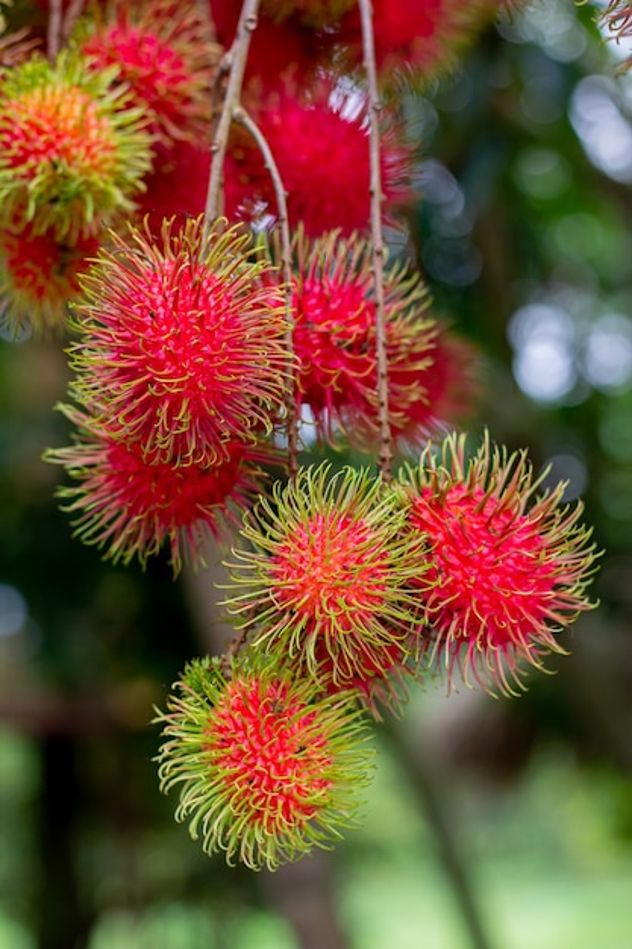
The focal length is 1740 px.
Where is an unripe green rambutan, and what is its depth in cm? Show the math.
Position in the image: (329, 576)
Edge pixels: (314, 467), (343, 689)
Size in pixels = √((343 − 314)² + (689 − 467)²) = 224 px
Real size ≈ 5.3 cm
Distance = focal length × real size ÷ size in pixels = 1740 × 5.3 ÷ 224 = 41.2 cm
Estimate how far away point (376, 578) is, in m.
0.414
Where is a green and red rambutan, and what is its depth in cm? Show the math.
Position in the image: (494, 561)
Edge pixels: (464, 437), (522, 685)
Size in pixels = √((522 − 464)² + (685 − 437)²) = 255 px
Real size ≈ 6.3 cm
Distance = focal length × real size ÷ size in pixels = 1740 × 6.3 ÷ 255 = 43.0 cm
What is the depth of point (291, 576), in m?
0.413
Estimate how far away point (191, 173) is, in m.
0.508
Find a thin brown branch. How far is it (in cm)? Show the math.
Position in the image: (288, 279)
Edge pixels: (240, 106), (294, 476)
Size in pixels = √((294 − 240)² + (476 − 106)²) = 374 px
Real size ≈ 9.8 cm
Distance = focal length × real size ÷ size in pixels = 1740 × 9.8 ÷ 374 = 45.6 cm
